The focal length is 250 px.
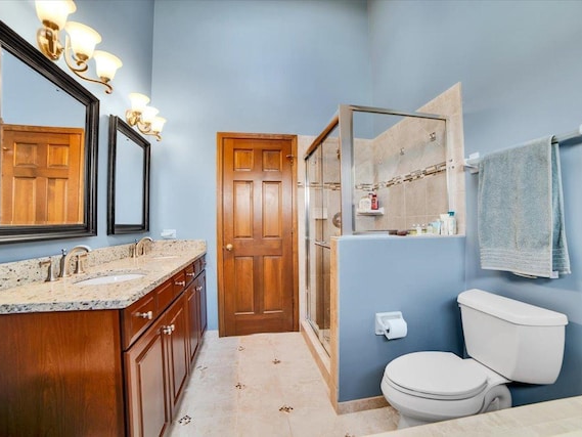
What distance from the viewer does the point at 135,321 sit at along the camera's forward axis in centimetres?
95

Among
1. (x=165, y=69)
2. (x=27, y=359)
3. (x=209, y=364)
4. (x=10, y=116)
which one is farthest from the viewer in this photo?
(x=165, y=69)

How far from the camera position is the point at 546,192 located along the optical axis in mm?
1074

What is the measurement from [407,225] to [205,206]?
1.93 meters

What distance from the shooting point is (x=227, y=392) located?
1.69 m

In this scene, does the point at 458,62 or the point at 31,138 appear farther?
the point at 458,62

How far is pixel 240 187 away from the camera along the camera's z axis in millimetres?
2584

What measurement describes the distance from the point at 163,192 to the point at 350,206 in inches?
76.1

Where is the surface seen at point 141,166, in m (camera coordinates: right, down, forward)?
(-1.34, -0.47, 2.25)

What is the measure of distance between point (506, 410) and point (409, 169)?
1.69m

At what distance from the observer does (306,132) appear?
2702 millimetres

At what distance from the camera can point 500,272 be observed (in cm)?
138

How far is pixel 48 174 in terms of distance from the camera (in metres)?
1.23

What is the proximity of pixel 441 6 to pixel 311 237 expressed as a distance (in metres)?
2.11

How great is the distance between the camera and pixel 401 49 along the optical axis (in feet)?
7.46

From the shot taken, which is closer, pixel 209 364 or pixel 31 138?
pixel 31 138

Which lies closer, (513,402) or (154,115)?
(513,402)

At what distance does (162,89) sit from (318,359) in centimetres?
291

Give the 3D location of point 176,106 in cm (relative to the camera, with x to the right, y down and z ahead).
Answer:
(-116, -113, 253)

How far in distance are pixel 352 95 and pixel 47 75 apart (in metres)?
2.58

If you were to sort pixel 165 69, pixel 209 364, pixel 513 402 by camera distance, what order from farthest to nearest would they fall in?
1. pixel 165 69
2. pixel 209 364
3. pixel 513 402

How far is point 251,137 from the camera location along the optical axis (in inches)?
102

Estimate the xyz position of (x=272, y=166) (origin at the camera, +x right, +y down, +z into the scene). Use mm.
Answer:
(-192, -553, 2616)
